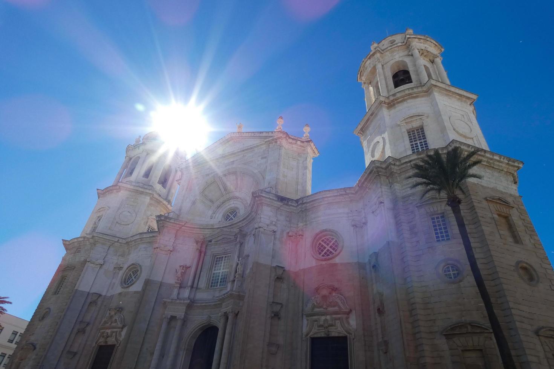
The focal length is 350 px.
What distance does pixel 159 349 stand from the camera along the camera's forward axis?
21562 mm

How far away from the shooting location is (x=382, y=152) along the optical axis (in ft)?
72.2

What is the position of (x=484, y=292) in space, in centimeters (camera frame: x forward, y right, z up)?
(1153, 694, -361)

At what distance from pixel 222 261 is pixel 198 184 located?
8.47 m

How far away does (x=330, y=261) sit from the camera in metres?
19.9

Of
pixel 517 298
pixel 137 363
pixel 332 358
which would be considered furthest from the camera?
pixel 137 363

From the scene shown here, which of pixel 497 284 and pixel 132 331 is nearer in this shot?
pixel 497 284

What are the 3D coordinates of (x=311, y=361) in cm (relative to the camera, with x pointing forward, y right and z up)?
(1766, 176, -905)

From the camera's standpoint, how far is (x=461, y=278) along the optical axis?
1414 centimetres

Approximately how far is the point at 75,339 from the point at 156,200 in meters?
14.2

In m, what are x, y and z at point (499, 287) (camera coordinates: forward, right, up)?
(13.28, 8.56, -3.95)

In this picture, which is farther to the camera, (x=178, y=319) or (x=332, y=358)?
(x=178, y=319)

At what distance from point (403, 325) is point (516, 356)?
12.3ft

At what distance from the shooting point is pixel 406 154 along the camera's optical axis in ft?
66.7

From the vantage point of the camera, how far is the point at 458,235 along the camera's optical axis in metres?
15.3

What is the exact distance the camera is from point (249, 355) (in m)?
17.3

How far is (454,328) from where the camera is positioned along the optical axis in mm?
13070

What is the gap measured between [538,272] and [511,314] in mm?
3115

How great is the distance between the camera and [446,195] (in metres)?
15.7

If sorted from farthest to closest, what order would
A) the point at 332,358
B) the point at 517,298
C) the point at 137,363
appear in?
the point at 137,363 > the point at 332,358 > the point at 517,298

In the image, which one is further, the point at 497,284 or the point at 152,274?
the point at 152,274

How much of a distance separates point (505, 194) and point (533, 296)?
5.29 metres

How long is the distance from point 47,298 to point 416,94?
107 feet
